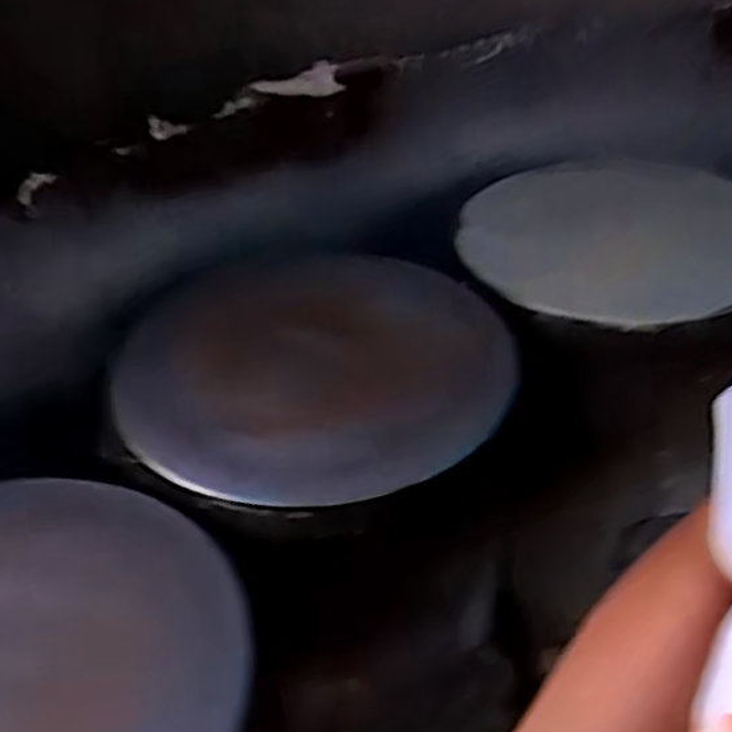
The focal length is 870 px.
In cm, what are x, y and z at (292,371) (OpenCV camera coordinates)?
(-6.8, 0.6, 79.1)

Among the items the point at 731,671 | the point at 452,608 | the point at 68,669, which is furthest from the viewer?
the point at 452,608

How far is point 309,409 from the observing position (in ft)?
2.46

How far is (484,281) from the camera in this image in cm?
95.0

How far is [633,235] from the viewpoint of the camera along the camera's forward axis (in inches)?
39.34

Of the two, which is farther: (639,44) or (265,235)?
(639,44)

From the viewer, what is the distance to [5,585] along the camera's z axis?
0.62 meters

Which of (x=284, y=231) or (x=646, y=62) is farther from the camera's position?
(x=646, y=62)

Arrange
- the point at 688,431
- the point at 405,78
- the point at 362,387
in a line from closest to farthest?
1. the point at 362,387
2. the point at 688,431
3. the point at 405,78

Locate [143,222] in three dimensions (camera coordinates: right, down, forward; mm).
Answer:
(-244, -157, 951)

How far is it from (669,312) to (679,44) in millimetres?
568

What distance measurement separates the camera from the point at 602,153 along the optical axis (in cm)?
122.3

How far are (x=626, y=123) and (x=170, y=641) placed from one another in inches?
39.30

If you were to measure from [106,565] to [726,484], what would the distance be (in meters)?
0.45

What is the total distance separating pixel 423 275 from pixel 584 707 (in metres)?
0.61

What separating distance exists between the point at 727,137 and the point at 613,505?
1.947 feet

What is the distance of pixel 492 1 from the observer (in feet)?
4.25

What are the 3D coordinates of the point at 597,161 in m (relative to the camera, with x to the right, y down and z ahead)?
(0.323, -0.285, 1.232)

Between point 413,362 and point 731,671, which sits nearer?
point 731,671

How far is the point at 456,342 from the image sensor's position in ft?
2.72

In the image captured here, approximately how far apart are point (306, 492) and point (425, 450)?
0.349ft

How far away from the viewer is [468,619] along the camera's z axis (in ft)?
2.96

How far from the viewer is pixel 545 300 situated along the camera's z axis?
0.91m
